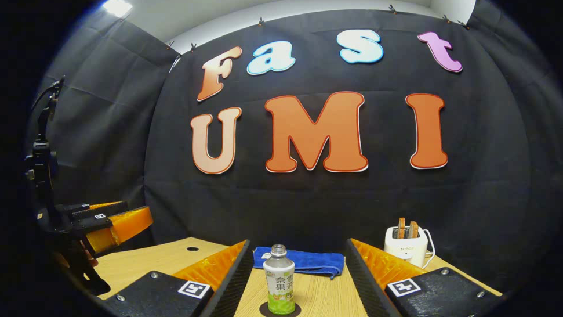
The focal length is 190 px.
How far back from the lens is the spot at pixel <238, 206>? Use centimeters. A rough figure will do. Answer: 74 cm
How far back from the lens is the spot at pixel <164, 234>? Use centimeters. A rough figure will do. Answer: 79 cm
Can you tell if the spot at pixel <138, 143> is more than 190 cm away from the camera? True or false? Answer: False
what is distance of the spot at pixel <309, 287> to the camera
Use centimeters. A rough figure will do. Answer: 43 cm
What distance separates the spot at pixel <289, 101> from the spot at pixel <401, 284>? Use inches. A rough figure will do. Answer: 28 in
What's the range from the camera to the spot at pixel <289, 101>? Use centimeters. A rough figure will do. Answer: 68 cm
